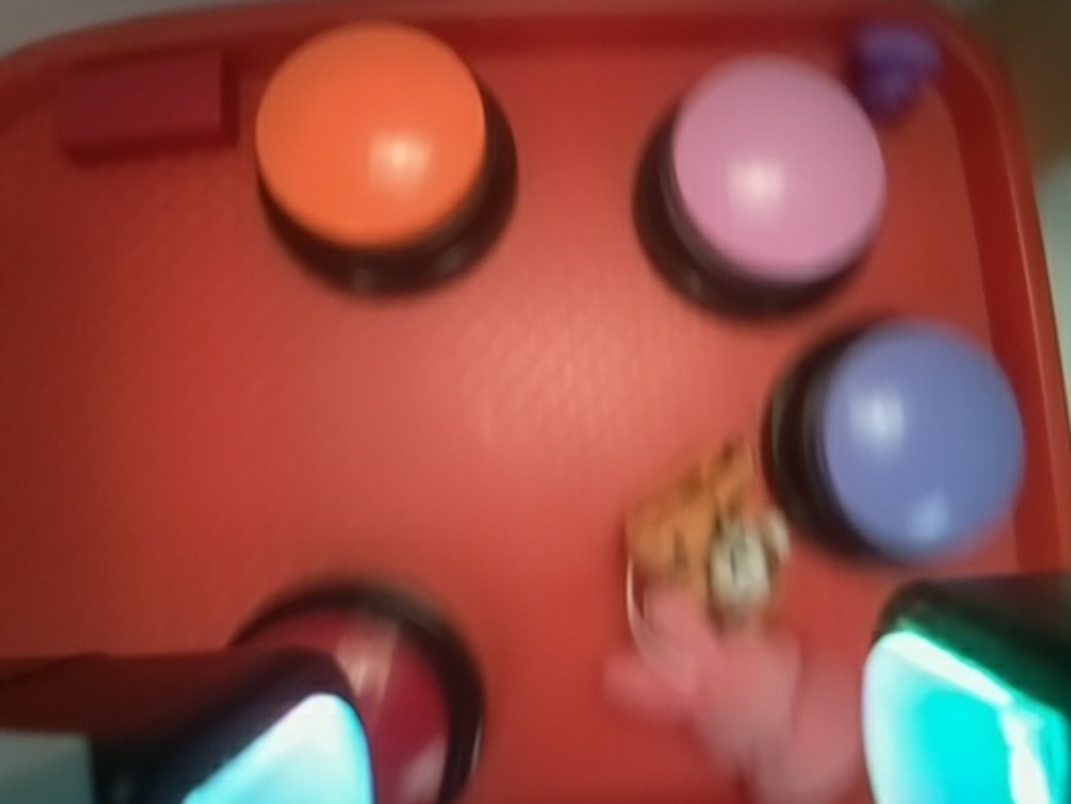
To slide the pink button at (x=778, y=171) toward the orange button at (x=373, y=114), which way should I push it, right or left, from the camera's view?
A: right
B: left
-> B
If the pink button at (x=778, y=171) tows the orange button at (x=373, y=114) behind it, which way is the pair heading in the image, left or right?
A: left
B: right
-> B
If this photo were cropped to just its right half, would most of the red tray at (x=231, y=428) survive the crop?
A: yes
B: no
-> B
